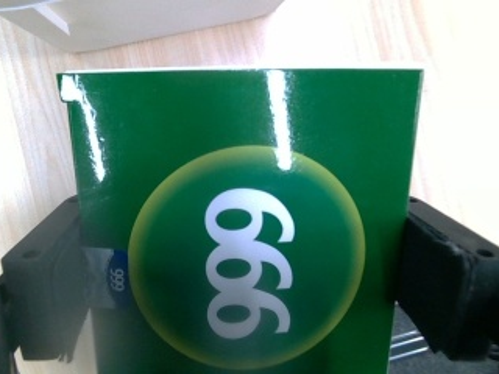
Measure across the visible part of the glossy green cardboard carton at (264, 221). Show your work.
Actual span: about 7.4 cm
Edges: (81, 221), (403, 221)
Apparent span = 403 - 81 = 322 px
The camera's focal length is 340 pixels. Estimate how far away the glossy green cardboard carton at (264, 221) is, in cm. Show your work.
Distance = focal length * actual span / apparent span = 340 * 7.4 / 322 = 7.8 cm
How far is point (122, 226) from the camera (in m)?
0.08
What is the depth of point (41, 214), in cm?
24.6
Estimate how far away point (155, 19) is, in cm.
18.4
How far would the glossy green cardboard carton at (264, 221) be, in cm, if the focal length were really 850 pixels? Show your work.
Distance = focal length * actual span / apparent span = 850 * 7.4 / 322 = 19.5 cm
